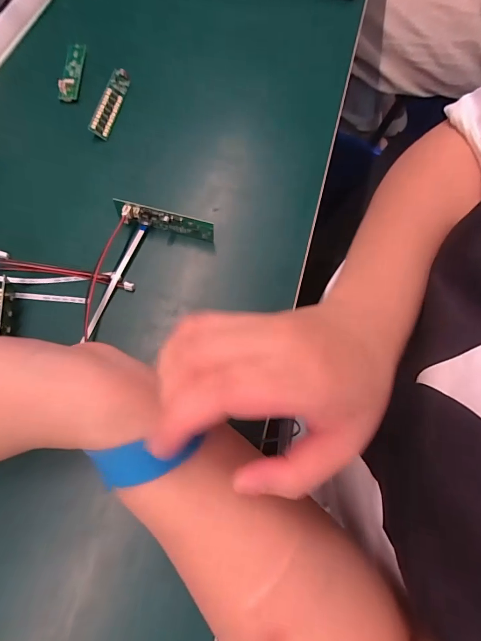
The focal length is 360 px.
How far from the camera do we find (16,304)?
27.4 cm

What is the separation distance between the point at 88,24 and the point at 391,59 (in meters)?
0.62

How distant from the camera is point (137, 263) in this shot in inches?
11.36

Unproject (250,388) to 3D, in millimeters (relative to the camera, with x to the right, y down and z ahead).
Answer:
(4, 27, 141)

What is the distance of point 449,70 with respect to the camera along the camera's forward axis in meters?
0.71

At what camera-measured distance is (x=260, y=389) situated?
0.14 metres

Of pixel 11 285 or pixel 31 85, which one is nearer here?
pixel 11 285

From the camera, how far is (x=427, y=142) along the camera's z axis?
289mm

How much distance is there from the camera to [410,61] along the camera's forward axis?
719 mm

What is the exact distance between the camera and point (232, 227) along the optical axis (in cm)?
31.0

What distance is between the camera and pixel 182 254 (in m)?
0.30

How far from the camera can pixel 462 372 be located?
0.17 meters

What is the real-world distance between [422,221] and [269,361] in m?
0.18

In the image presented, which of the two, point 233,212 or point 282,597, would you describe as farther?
point 233,212

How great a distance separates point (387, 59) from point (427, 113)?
0.40 m

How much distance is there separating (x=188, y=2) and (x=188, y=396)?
470 mm

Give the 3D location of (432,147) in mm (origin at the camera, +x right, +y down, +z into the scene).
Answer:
(152, -137, 283)

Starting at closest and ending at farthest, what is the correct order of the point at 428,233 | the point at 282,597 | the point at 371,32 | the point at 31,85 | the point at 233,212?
1. the point at 282,597
2. the point at 428,233
3. the point at 233,212
4. the point at 31,85
5. the point at 371,32

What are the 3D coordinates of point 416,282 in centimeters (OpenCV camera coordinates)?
(10.7, -2.3, 21.6)

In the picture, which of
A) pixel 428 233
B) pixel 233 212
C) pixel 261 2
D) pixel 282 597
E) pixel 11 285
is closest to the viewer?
pixel 282 597

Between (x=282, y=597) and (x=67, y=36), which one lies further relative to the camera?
(x=67, y=36)

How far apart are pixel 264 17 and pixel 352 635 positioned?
0.56 metres

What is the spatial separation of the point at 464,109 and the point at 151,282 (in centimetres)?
26.8
